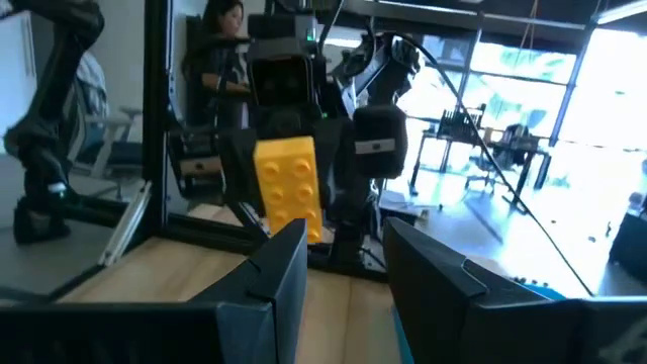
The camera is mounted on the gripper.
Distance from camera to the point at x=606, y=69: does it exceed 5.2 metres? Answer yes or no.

no

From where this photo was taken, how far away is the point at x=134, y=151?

2.11 metres

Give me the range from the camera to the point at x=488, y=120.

4.01 metres

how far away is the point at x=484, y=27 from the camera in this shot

3.82 metres

